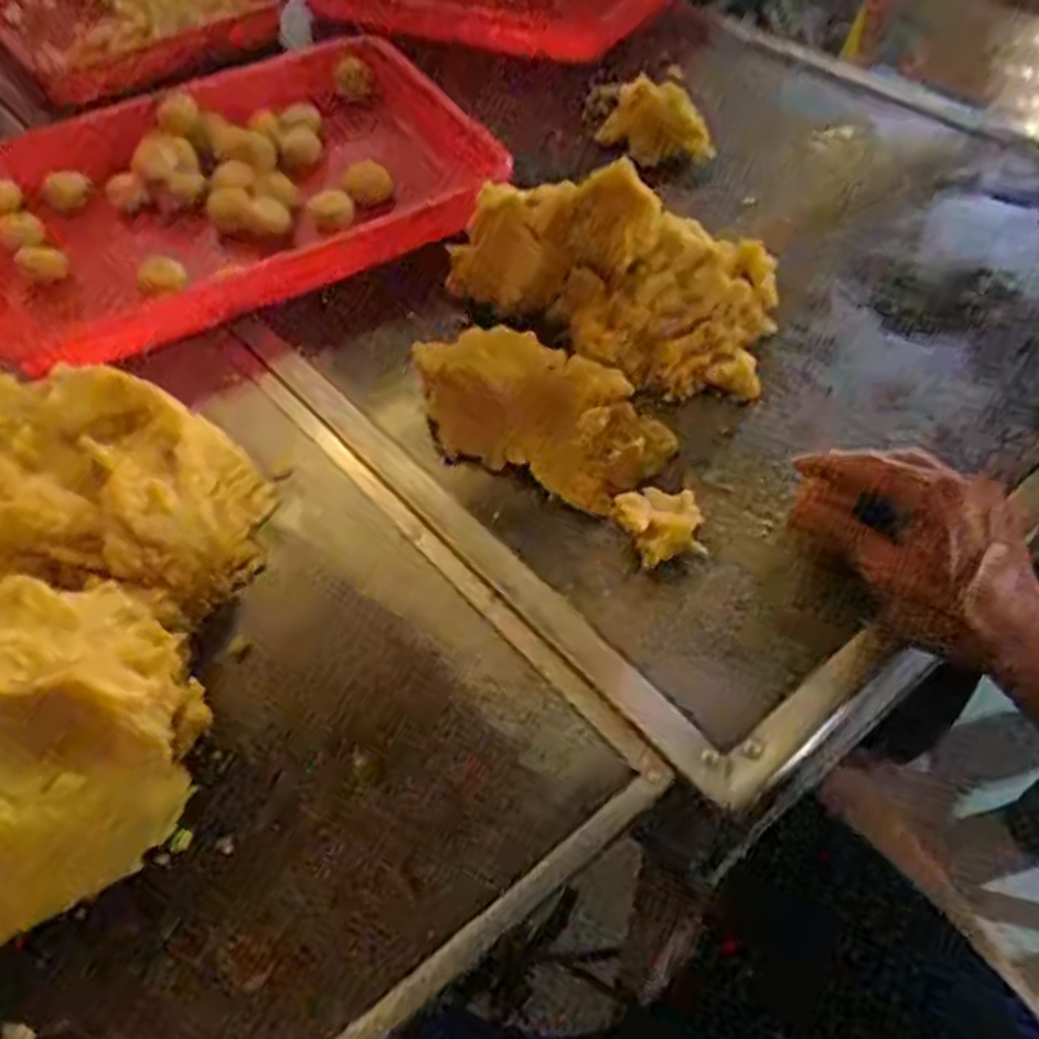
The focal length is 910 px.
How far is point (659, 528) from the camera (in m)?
0.517
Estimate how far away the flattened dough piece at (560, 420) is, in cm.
56.6
